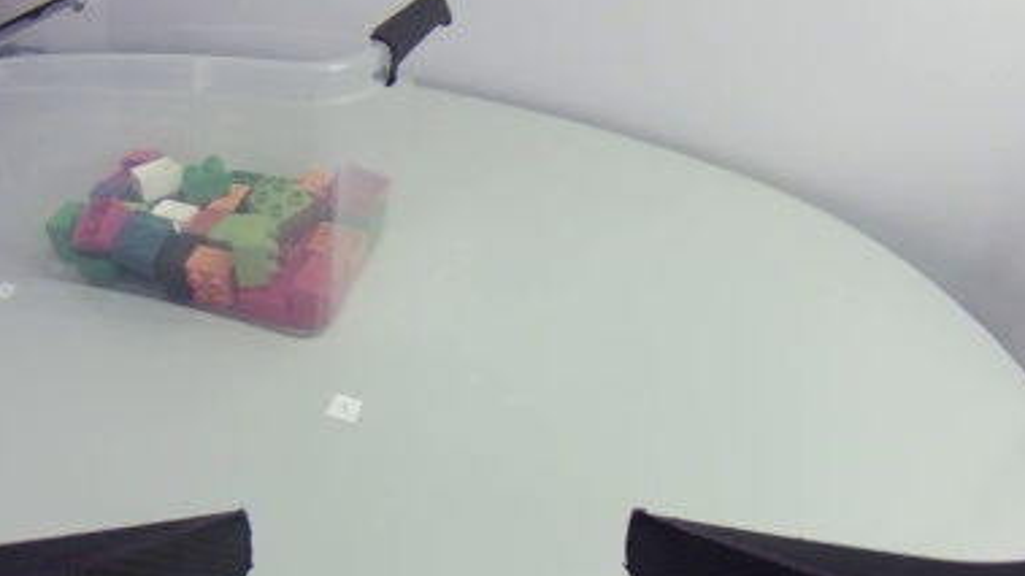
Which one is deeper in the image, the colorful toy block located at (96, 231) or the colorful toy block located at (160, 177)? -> colorful toy block located at (96, 231)
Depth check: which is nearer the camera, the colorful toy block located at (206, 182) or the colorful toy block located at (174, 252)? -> colorful toy block located at (206, 182)
